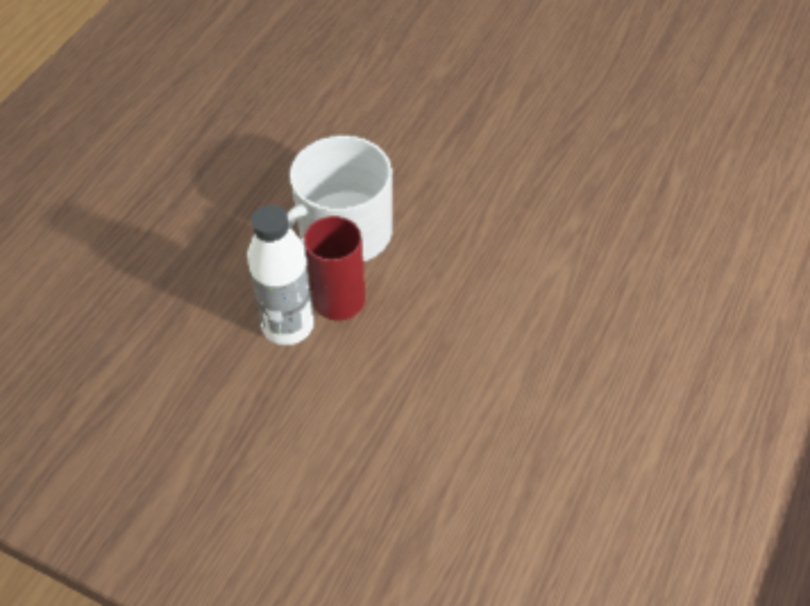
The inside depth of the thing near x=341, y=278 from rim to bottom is 8.9 cm.
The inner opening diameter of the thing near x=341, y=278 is 4.8 cm.
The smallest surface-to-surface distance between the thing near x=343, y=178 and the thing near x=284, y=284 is 3.6 cm.
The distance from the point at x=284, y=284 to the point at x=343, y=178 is 19.3 cm.
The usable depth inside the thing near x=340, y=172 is 7.7 cm.
